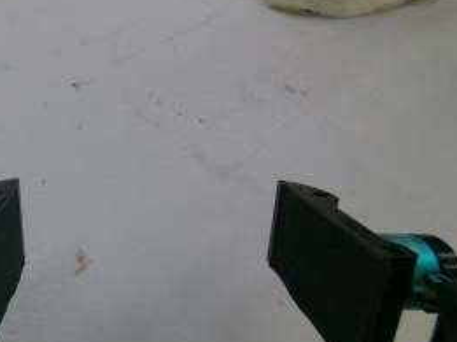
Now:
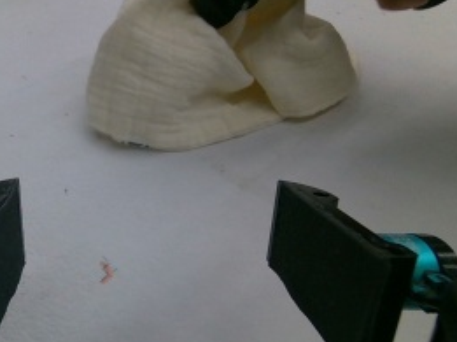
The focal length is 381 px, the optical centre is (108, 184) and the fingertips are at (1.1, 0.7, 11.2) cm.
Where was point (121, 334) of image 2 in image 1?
[94, 326]
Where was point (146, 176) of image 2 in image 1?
[125, 166]
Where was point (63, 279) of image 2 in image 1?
[38, 272]
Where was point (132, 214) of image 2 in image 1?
[109, 206]
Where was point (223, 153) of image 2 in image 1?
[204, 142]
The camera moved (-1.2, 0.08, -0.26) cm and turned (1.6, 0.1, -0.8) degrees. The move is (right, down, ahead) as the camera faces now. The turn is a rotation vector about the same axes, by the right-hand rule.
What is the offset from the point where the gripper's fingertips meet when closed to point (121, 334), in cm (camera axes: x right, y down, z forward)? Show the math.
Same point in image 1: (94, 326)
Lens distortion: small
With the camera's turn undone = (94, 326) rotated by (-1.6, -0.1, 0.8) degrees = (91, 338)
Parallax in x = 91 - 121 = -30 px
Pixels from centre = 91 - 108 = -17 px
Depth = (focal length * move right - pixels from centre * move ahead) / parallax = (381 * (-1.2) - (-17) * (-0.26)) / (-30) = (-457.2 - 4.42) / (-30) = -461.62 / (-30) = 15.4 cm
Right of the camera = (x - centre x) * depth / focal length = (121 - 108) * 15.4 / 381 = 0.5 cm
Down from the camera = (y - centre y) * depth / focal length = (334 - 184) * 15.4 / 381 = 6.1 cm
Offset = (right, down, depth) - fingertips = (0.5, 6.1, 15.4) - (1.1, 0.7, 11.2) = (-0.6, 5.4, 4.2) cm
Is that point where the fingertips would close? no
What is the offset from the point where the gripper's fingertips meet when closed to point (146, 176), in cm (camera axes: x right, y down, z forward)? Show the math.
Same point in image 1: (125, 166)
Lens distortion: small
With the camera's turn undone = (125, 166) rotated by (-1.6, -0.1, 0.8) degrees = (124, 177)
Parallax in x = 124 - 146 = -22 px
Pixels from centre = 124 - 108 = 16 px
Depth = (focal length * move right - pixels from centre * move ahead) / parallax = (381 * (-1.2) - 16 * (-0.26)) / (-22) = (-457.2 - (-4.16)) / (-22) = -453.04 / (-22) = 20.6 cm
Right of the camera = (x - centre x) * depth / focal length = (146 - 108) * 20.6 / 381 = 2.1 cm
Down from the camera = (y - centre y) * depth / focal length = (176 - 184) * 20.6 / 381 = -0.4 cm
Offset = (right, down, depth) - fingertips = (2.1, -0.4, 20.6) - (1.1, 0.7, 11.2) = (1.0, -1.1, 9.4) cm
Is that point where the fingertips would close? no
